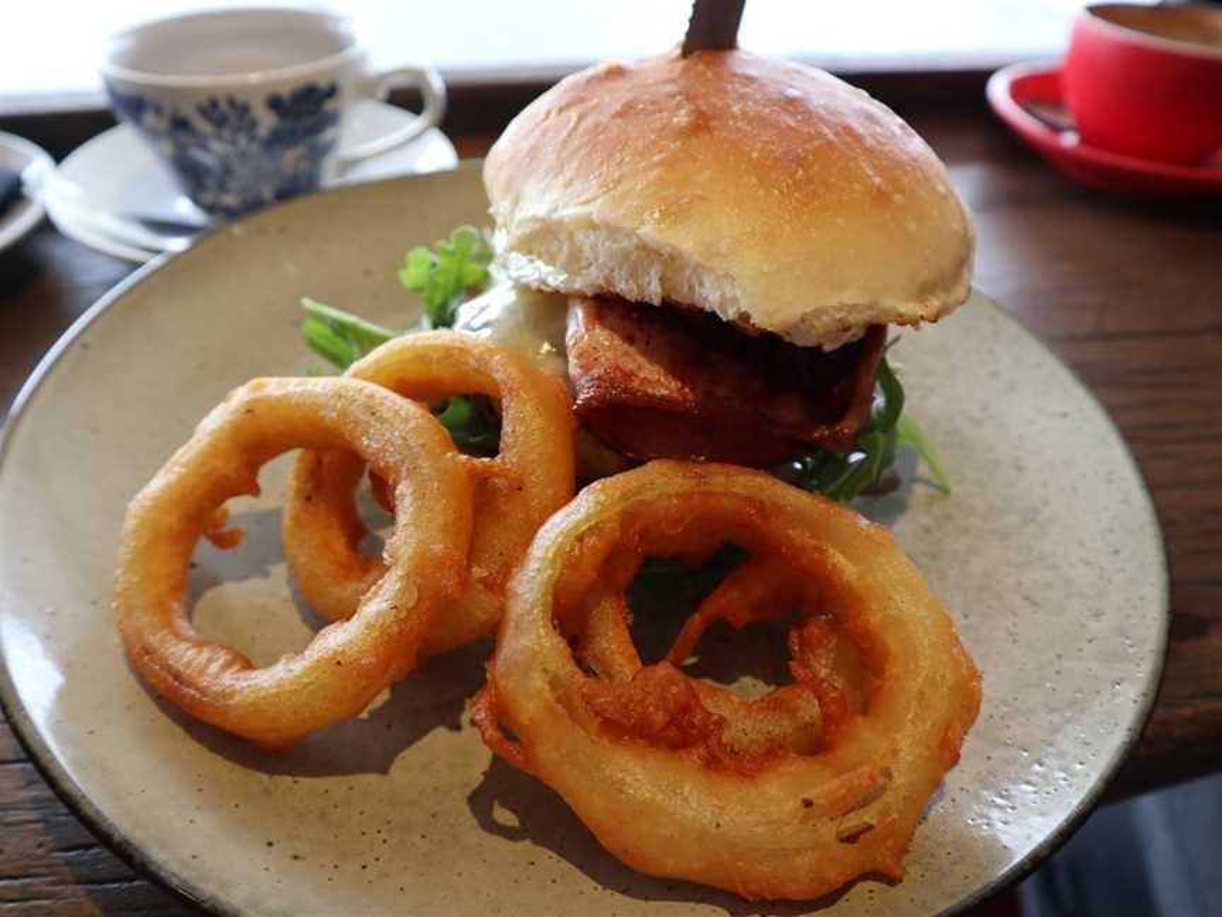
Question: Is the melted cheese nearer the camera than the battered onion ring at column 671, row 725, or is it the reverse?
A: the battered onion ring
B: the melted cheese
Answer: A: the battered onion ring

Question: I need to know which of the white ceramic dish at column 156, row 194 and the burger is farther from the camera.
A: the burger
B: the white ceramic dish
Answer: B: the white ceramic dish

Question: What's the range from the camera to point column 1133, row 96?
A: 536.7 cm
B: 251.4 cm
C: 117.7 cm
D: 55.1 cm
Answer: D: 55.1 cm

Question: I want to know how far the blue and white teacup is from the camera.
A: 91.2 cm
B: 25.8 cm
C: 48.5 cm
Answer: C: 48.5 cm

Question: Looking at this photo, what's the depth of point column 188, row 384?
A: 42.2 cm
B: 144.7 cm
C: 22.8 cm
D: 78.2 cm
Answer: A: 42.2 cm

